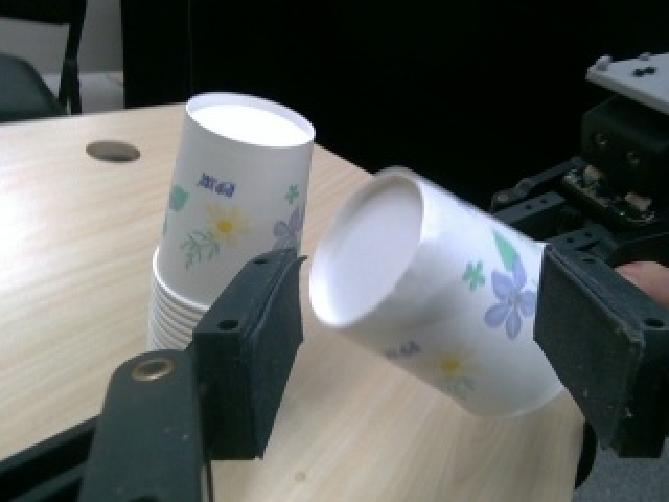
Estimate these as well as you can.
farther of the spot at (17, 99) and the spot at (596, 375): spot at (17, 99)
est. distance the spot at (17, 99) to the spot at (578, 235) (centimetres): 115
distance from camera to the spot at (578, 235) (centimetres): 20
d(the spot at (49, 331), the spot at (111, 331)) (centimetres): 3
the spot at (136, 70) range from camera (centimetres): 147
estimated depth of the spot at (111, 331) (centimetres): 31
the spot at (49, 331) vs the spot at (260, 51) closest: spot at (49, 331)
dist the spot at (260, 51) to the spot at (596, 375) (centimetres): 132
